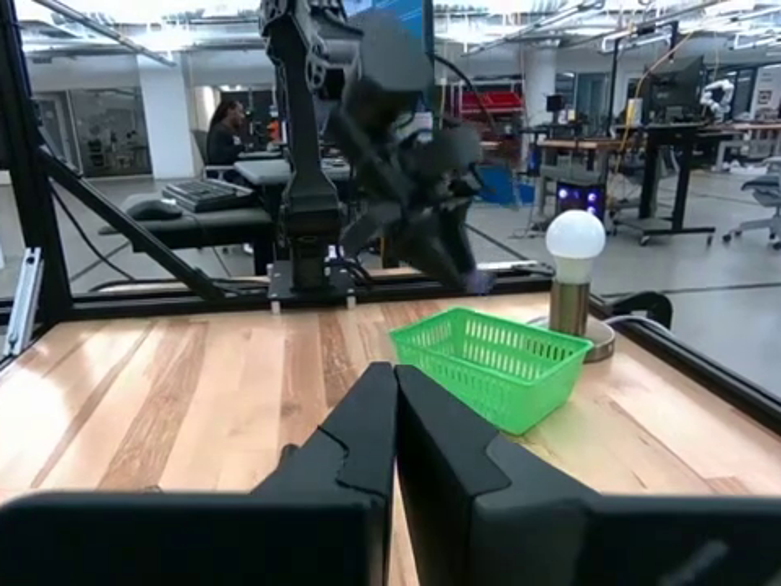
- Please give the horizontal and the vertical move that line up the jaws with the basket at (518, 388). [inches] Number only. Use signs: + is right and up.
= (4.9, -6.0)
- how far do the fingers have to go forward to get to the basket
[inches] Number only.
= 10.2
